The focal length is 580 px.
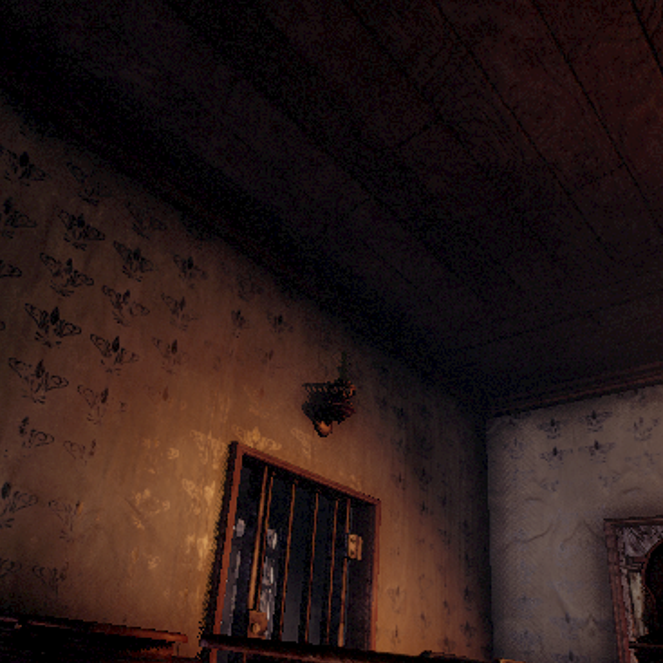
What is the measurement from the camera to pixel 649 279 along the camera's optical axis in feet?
16.2

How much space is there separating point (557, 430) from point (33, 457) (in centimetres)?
536

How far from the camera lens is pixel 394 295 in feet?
17.3

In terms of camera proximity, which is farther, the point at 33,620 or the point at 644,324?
the point at 644,324

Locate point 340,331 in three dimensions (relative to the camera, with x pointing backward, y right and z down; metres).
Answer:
(-5.23, 0.06, 0.03)

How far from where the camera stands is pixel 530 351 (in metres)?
5.99

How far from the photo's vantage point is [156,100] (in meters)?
3.63

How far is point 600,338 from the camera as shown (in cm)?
573

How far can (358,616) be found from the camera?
14.4 ft

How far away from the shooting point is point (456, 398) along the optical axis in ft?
21.5

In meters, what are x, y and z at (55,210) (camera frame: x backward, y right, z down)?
(-3.35, -1.62, -0.70)

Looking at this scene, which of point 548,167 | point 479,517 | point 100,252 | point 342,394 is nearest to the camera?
point 100,252

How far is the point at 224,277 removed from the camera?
169 inches

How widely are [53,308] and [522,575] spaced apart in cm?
519

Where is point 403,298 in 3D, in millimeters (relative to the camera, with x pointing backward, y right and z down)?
(-5315, 608, -250)

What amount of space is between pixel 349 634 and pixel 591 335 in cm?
346

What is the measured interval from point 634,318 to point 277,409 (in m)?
3.25

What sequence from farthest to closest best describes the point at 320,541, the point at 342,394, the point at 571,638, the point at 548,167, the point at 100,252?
the point at 320,541 > the point at 571,638 > the point at 342,394 > the point at 548,167 > the point at 100,252

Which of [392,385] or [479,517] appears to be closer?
[392,385]

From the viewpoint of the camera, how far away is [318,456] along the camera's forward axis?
451 cm

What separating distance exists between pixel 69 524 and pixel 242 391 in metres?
1.60

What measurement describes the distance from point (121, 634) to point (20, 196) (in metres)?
2.47

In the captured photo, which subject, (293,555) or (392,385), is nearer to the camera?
(392,385)
